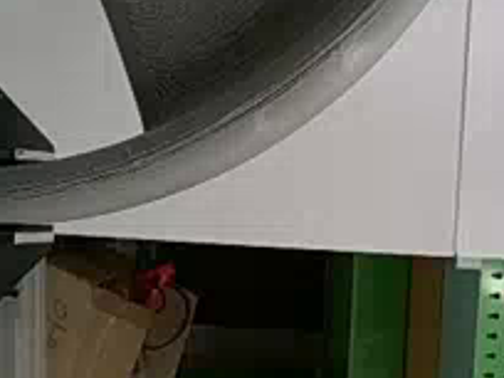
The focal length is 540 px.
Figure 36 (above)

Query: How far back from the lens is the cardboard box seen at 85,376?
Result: 31.1 inches.
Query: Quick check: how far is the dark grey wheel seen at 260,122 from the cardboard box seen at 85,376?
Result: roughly 30.5 inches
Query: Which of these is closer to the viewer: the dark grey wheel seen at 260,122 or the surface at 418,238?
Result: the dark grey wheel seen at 260,122
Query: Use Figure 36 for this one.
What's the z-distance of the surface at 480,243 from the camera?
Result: The camera is 16.5 inches from the surface at 480,243.
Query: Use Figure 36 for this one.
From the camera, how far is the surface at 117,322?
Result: About 30.8 inches.
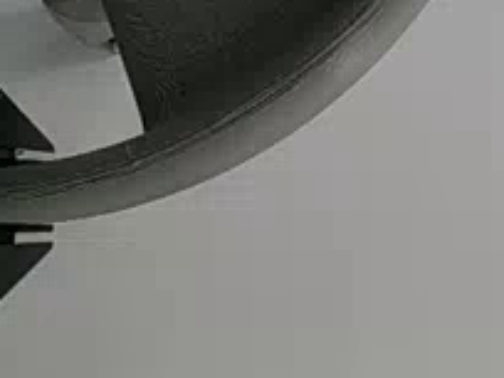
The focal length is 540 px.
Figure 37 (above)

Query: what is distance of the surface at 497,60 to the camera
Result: That's 15.3 inches.
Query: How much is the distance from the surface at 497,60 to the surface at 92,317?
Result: Looks like 13.3 inches.
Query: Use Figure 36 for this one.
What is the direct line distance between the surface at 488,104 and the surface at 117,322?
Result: ~23.3 inches
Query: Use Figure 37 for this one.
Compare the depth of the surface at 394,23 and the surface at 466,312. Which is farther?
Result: The farther one is the surface at 466,312.
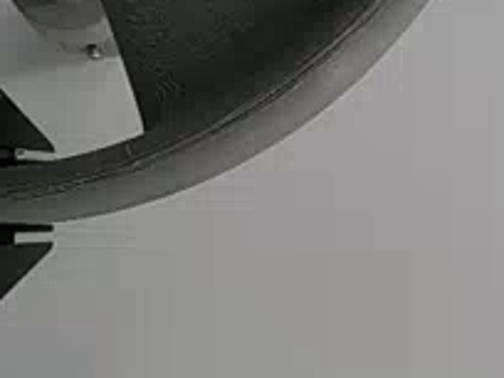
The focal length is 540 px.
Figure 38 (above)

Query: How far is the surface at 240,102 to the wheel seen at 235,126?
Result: That's roughly 0.2 inches.
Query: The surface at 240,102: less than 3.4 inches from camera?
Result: no
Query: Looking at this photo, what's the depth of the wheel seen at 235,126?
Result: 4.6 inches.
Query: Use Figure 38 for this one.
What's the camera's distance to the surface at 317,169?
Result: 14.3 inches from the camera.
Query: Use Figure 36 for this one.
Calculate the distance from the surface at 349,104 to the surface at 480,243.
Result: It's about 6.0 inches.
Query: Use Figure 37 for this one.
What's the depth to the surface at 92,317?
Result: Maybe 13.4 inches.
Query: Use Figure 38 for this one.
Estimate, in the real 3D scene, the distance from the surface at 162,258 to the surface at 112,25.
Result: Just about 8.9 inches.
